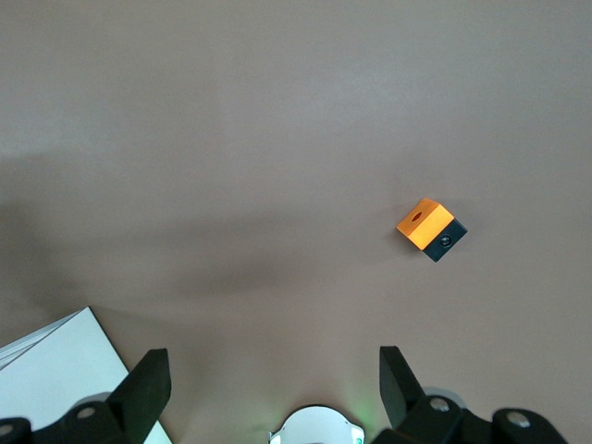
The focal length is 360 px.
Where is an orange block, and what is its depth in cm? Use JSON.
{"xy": [426, 221], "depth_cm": 55.2}
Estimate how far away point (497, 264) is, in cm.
63.9
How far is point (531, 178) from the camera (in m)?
0.606
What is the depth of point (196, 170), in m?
0.613
